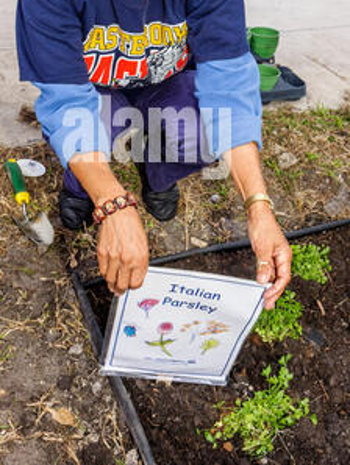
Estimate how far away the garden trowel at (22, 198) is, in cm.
181.6
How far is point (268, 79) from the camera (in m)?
2.707
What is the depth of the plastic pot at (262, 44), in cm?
278.5
